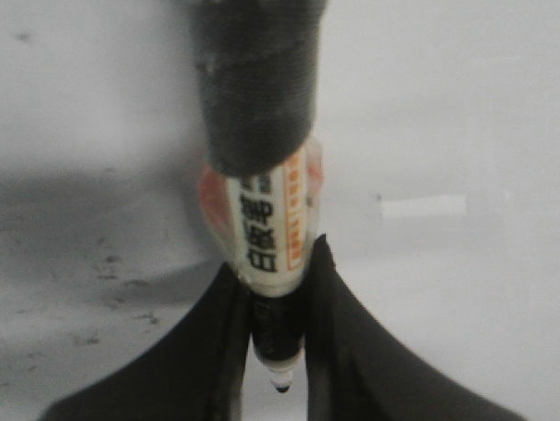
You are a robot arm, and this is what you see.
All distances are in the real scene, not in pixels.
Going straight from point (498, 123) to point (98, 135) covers 0.095 meters.
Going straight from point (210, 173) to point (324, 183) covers 0.032 meters.
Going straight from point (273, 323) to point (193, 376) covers 0.040 meters.
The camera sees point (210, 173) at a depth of 0.100 meters.
